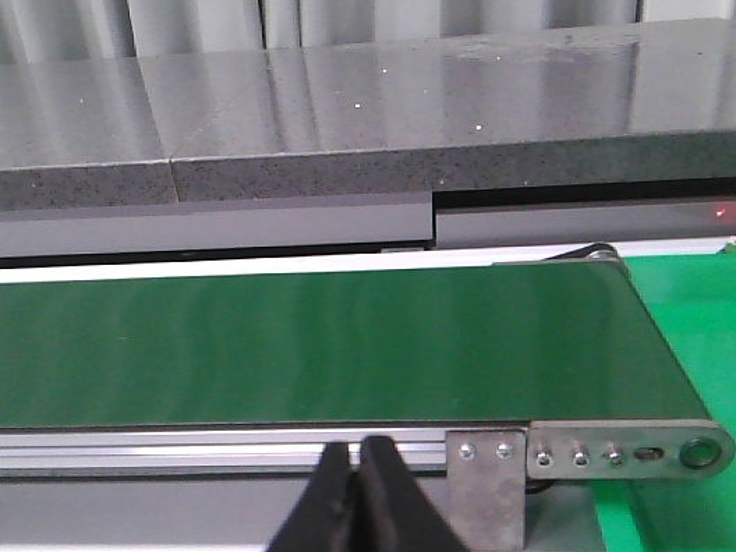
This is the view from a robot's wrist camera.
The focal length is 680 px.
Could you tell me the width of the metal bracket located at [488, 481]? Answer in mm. 33 millimetres
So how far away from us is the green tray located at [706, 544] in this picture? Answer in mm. 307 millimetres
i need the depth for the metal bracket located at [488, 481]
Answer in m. 0.298 metres
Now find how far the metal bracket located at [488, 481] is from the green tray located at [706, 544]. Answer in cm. 10.3 centimetres
